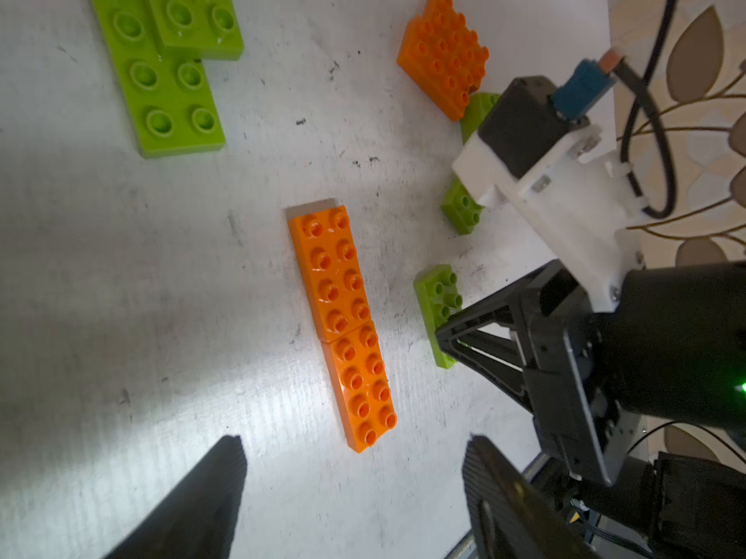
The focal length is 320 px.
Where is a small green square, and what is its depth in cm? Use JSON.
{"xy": [192, 11], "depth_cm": 11.8}
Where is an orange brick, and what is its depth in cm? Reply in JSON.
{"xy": [352, 354], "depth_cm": 17.4}
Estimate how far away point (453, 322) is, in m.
0.21
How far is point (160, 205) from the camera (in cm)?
13.2
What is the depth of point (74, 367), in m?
0.12
